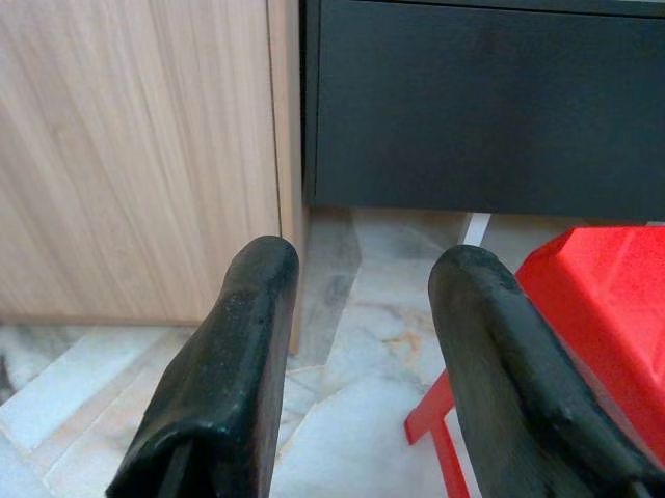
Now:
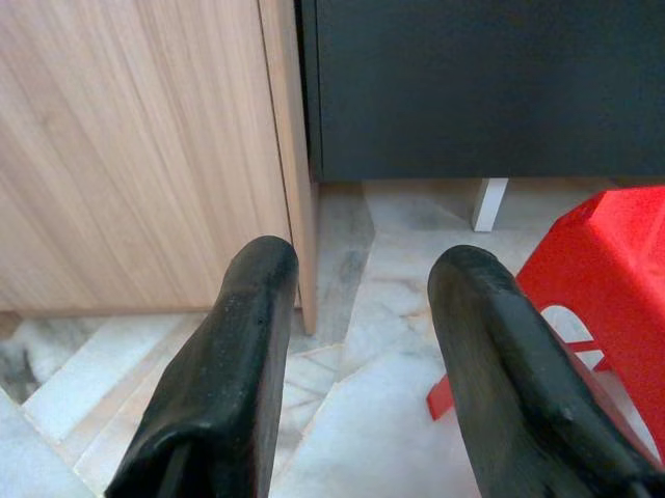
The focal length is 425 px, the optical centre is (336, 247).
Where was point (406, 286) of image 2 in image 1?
[389, 312]
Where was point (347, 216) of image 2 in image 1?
[335, 241]
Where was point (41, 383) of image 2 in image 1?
[16, 390]
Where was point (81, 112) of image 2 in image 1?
[91, 124]
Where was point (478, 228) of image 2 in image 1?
hidden
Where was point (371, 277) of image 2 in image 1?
[355, 301]
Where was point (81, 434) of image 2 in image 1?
[54, 444]
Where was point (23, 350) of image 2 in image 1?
[1, 355]
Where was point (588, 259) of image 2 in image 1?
[558, 288]
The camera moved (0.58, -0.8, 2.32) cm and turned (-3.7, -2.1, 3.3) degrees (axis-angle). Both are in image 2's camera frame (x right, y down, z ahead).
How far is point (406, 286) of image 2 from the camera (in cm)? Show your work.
In image 1: (389, 312)
Lens distortion: small
Corrected for the turn = (389, 312) rotated by (3.7, 2.1, -3.3) degrees = (407, 281)
Disparity in y = 281 - 286 = -5 px, too small to triangulate
Estimated depth ≈ 83.6 cm
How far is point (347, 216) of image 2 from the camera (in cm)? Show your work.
In image 1: (335, 241)
Lens distortion: small
Corrected for the turn = (335, 241) rotated by (3.7, 2.1, -3.3) degrees = (349, 213)
Disparity in y = 213 - 216 = -3 px, too small to triangulate
Estimated depth ≈ 98.0 cm
